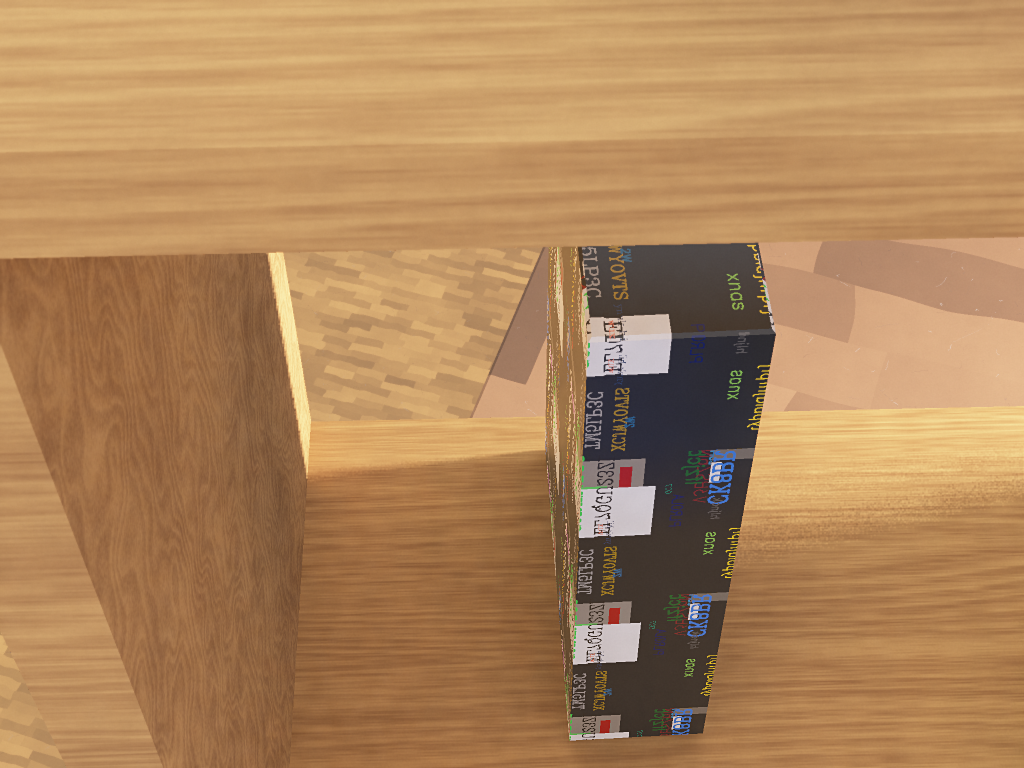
Of the box at (649, 470) and pixel (124, 718), which lies nearer to the camera?
1. pixel (124, 718)
2. the box at (649, 470)
-> 1
How far is the box at (649, 470) from pixel (261, 70)?
1. 0.732 m
2. 0.108 m
3. 0.205 m
4. 0.387 m
-> 3
I want to know how far pixel (261, 70) is from the camera.
1. 0.314 m
2. 0.191 m
3. 0.516 m
4. 0.117 m
-> 2
What distance is pixel (124, 538) from the camera at?
1. 0.275 m
2. 0.177 m
-> 1
Report the depth value at pixel (586, 696).
1. 0.464 m
2. 1.894 m
3. 0.937 m
-> 1
What's the depth of pixel (980, 489) in this frame?
1. 0.944 m
2. 0.537 m
3. 0.306 m
4. 1.659 m
-> 2
